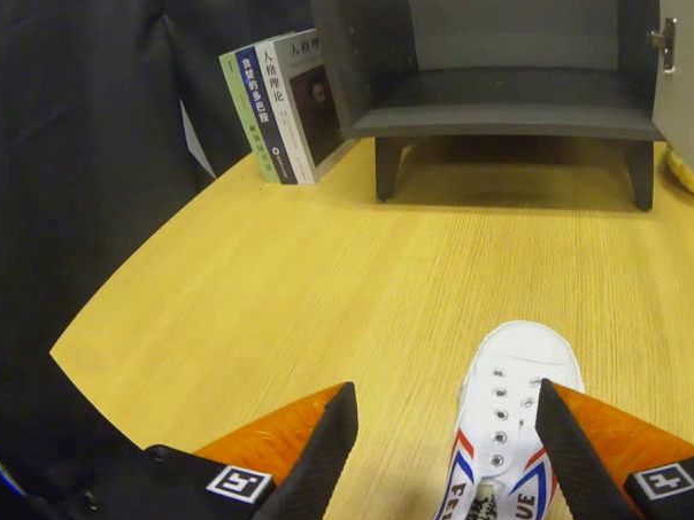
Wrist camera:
camera-nearest of the shoe cabinet at (501,22) and the wooden table at (283,297) ... The wooden table
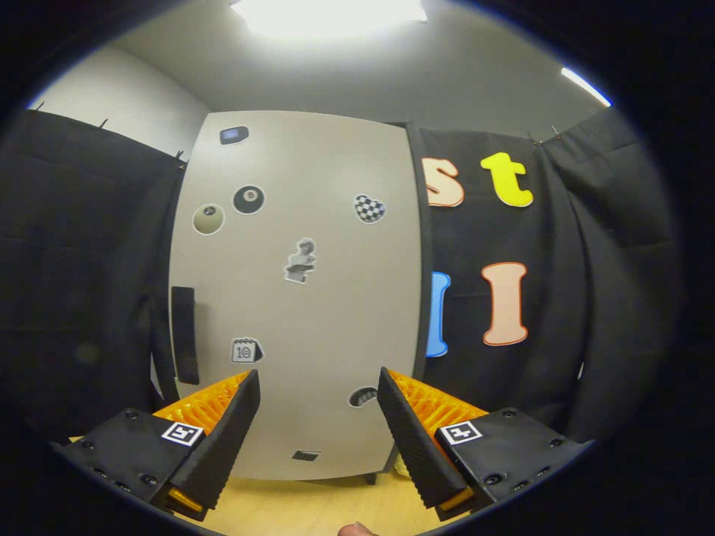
camera-nearest of pixel (139,298) and the shoe cabinet at (298,298) ... The shoe cabinet at (298,298)
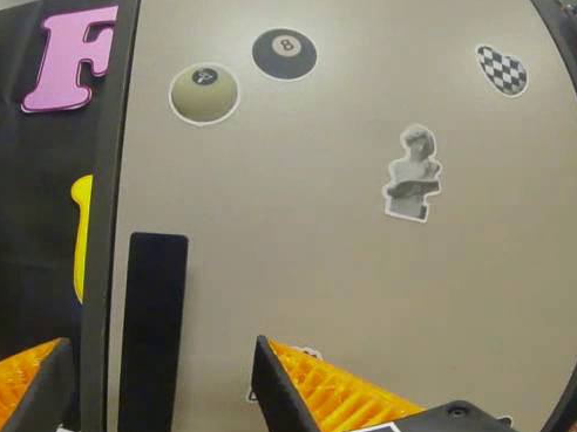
camera-nearest of pixel (267,142) and pixel (40,228) ... Pixel (267,142)
